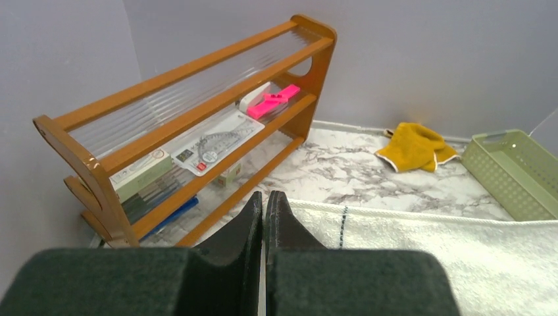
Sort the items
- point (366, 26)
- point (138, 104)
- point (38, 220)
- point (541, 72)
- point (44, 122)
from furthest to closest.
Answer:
1. point (541, 72)
2. point (366, 26)
3. point (38, 220)
4. point (138, 104)
5. point (44, 122)

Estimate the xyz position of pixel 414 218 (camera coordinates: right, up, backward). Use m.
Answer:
(0.096, -0.041, -0.204)

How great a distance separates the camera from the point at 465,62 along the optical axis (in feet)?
2.355

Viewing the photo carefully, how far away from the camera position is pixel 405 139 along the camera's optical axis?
0.777m

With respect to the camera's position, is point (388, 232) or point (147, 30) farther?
point (147, 30)

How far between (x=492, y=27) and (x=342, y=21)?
35.1 centimetres

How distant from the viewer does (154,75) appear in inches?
28.95

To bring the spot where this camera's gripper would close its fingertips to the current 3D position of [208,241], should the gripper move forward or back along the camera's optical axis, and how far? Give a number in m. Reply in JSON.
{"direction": "back", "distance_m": 0.066}

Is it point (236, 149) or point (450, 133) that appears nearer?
point (236, 149)

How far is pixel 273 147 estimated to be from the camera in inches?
29.23

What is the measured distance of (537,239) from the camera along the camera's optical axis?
0.674ft

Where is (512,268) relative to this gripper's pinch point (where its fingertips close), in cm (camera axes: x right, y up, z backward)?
(17.0, -5.7, -5.0)

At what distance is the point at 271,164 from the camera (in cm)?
67.7

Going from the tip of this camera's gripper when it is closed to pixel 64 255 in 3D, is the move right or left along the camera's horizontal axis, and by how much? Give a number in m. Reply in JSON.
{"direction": "left", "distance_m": 0.018}

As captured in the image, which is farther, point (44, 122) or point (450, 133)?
point (450, 133)

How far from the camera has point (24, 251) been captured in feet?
1.257

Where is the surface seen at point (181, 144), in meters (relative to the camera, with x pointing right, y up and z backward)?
(-0.171, 0.029, -0.488)

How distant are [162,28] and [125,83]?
15.2 centimetres

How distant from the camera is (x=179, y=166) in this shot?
455 millimetres

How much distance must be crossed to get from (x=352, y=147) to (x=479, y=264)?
23.91 inches

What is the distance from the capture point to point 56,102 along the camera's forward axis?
420 mm

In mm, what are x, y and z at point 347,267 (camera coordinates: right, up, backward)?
(7, -12, -32)

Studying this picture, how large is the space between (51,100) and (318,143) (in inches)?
22.64

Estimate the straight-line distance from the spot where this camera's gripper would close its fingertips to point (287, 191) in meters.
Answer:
0.512

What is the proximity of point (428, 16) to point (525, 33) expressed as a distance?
250mm

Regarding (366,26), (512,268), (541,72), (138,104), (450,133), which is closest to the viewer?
(512,268)

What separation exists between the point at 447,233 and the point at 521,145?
872mm
